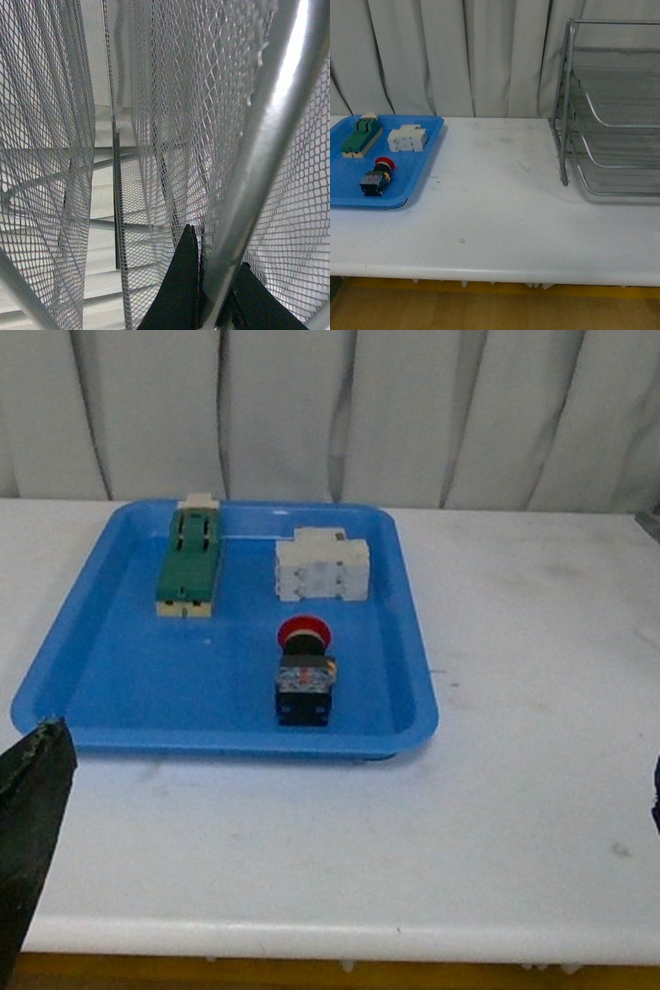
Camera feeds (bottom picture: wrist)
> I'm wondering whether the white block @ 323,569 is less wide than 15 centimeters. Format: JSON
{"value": true}
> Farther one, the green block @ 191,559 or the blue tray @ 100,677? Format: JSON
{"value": "green block"}
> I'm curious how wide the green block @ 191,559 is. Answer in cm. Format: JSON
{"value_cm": 4.6}
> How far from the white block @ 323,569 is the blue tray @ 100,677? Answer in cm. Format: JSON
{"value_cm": 19.2}
